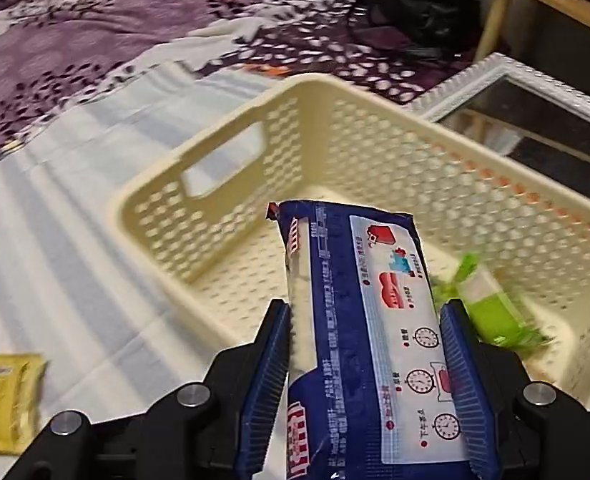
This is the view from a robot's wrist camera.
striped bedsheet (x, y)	column 9, row 249
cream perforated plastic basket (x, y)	column 224, row 191
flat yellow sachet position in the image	column 9, row 402
